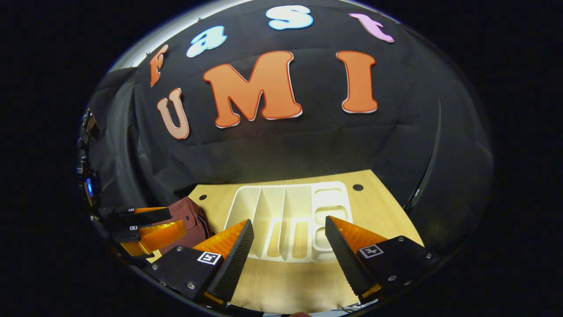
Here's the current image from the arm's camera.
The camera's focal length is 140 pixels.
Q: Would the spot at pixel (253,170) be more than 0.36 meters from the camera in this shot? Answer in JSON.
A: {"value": true}
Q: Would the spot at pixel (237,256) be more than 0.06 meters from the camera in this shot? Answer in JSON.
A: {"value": true}
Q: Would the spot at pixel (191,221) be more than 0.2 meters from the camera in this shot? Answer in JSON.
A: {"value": true}
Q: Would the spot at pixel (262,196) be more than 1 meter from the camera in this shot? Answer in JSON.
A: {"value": false}
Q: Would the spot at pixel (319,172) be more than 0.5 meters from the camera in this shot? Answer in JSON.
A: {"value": true}
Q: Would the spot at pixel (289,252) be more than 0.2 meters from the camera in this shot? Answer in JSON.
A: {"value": true}
